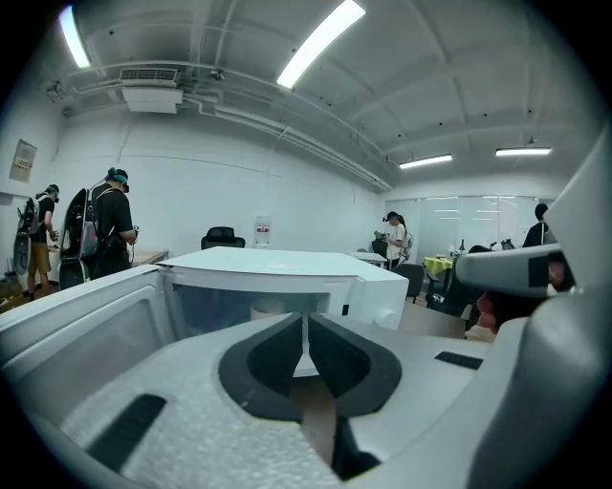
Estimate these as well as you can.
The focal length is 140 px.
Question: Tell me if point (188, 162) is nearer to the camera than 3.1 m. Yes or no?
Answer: yes

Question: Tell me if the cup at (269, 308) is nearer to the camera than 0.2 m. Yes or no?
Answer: no

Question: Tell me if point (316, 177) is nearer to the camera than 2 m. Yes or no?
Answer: no

